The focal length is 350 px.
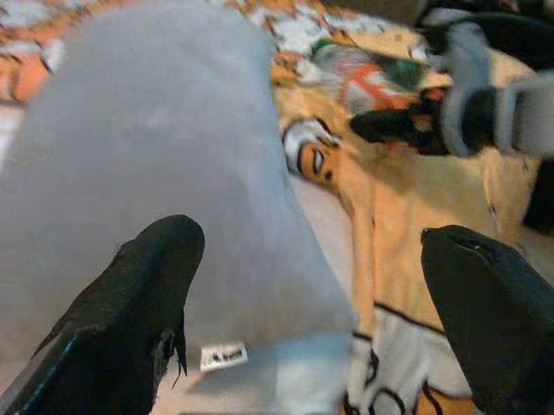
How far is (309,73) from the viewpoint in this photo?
0.494 m

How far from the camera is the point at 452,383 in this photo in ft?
1.195

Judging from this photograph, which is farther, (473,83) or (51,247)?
(473,83)

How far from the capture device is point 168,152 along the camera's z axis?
22.0cm

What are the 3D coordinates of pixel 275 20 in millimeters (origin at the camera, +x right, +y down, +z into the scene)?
(-8, -407, 764)

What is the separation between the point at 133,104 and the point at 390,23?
0.742 m

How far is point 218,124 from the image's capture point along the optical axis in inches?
9.51

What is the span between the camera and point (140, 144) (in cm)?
22.1

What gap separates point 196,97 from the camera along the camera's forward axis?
9.95 inches

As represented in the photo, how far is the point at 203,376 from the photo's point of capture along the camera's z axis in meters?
0.265

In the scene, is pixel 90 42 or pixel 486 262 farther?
pixel 90 42

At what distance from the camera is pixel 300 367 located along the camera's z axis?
0.290 m

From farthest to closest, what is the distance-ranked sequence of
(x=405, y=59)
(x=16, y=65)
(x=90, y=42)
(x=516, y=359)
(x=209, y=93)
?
(x=405, y=59) > (x=16, y=65) > (x=90, y=42) > (x=209, y=93) > (x=516, y=359)

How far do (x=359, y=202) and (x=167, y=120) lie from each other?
20.3 centimetres

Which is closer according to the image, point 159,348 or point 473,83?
point 159,348

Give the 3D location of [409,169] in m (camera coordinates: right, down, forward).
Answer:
(0.137, -0.040, 0.374)

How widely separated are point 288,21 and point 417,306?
2.173 feet

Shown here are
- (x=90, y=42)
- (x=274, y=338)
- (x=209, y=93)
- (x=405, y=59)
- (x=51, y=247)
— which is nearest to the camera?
(x=51, y=247)

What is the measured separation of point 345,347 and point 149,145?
0.230m

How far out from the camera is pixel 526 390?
6.1 centimetres

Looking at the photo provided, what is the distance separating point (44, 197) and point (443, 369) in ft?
1.269

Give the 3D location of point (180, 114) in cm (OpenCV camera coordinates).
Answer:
(-6.7, -6.3, 23.9)

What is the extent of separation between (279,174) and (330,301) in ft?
0.309
